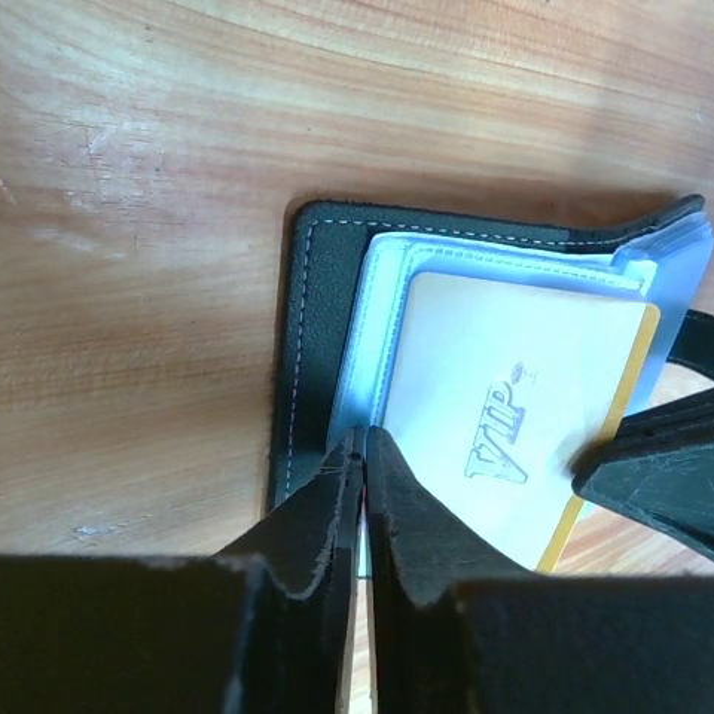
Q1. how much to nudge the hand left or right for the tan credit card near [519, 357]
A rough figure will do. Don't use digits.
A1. Right by four centimetres.

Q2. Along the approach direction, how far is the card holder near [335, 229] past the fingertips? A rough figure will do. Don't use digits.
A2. Two centimetres.

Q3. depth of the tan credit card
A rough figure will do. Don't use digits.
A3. Fourteen centimetres.

